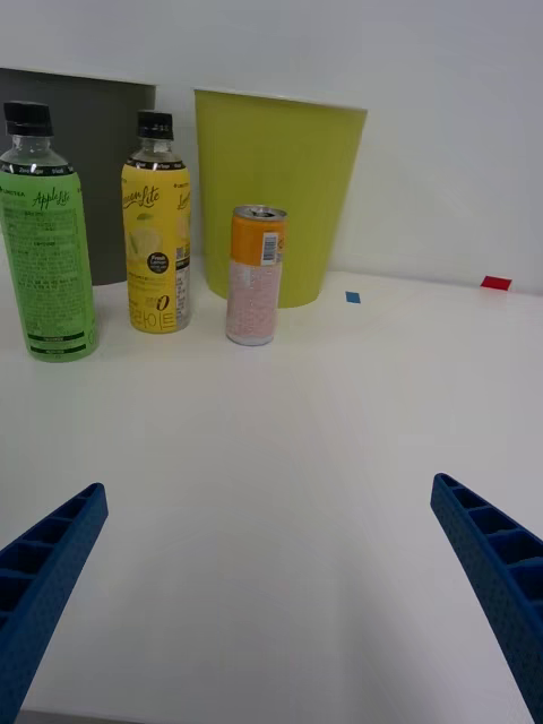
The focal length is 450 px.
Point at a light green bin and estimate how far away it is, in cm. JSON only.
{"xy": [278, 194], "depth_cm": 47.7}
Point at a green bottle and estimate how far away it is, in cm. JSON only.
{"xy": [46, 243], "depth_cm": 34.9}
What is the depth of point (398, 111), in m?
0.578
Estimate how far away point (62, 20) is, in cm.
54.6
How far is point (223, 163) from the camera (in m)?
0.471
